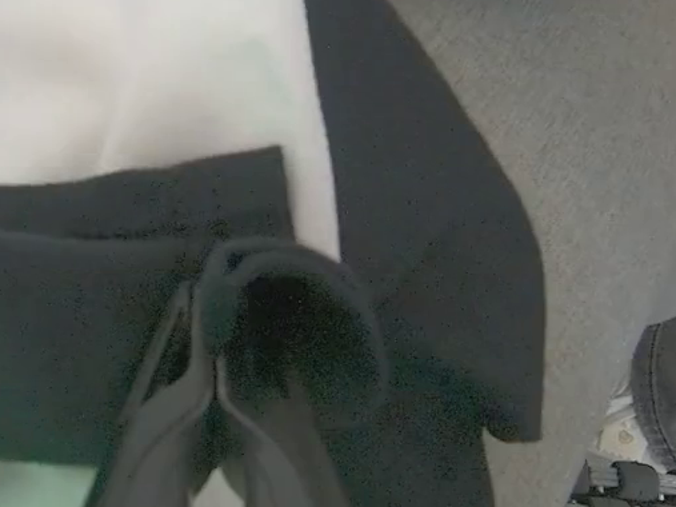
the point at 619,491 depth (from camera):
42 cm
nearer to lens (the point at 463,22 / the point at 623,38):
The point at 463,22
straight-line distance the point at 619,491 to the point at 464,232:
33 cm
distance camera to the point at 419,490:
13 cm
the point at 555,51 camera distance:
20 cm
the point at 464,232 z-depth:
15 cm
